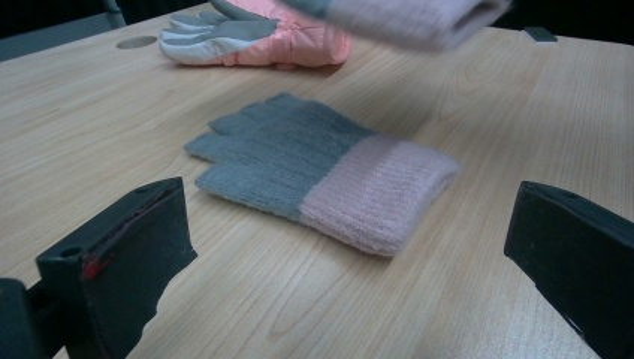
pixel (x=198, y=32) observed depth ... 0.342 meters
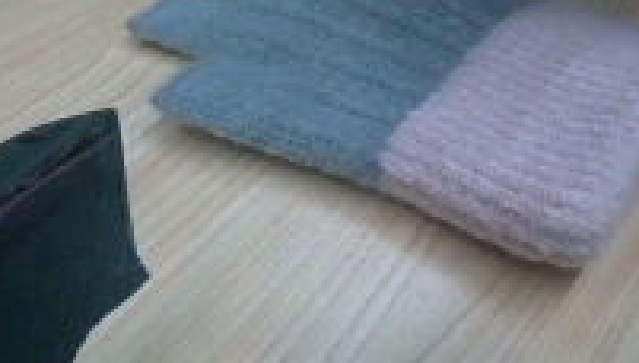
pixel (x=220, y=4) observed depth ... 0.212 meters
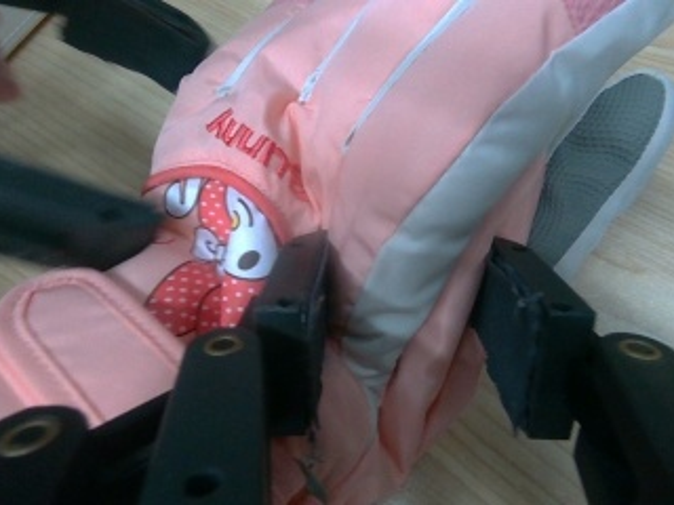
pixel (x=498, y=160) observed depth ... 0.073 meters
